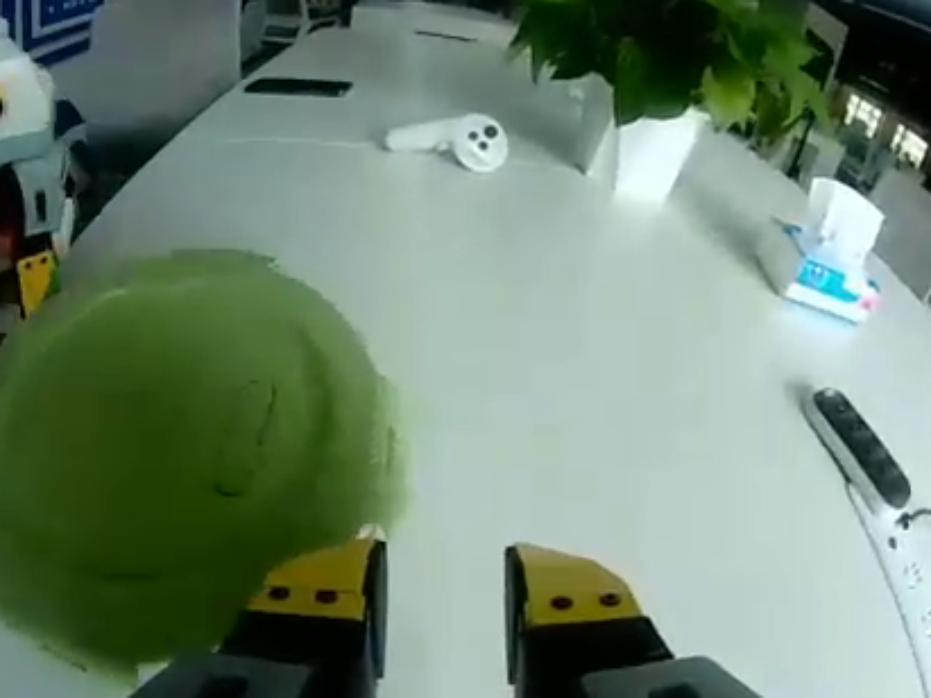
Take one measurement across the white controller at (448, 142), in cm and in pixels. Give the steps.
Real span ~ 13.1 cm
Opposite edges: (386, 142), (506, 142)
Span in pixels = 506 - 386 = 120 px
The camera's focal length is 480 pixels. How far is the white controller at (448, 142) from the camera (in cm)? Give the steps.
Distance from the camera = focal length * real span / span in pixels = 480 * 13.1 / 120 = 52.4 cm
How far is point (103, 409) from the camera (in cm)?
12.8
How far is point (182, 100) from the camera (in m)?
1.124
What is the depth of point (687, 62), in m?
0.367
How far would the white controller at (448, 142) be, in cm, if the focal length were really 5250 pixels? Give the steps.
Distance from the camera = focal length * real span / span in pixels = 5250 * 13.1 / 120 = 573.1 cm
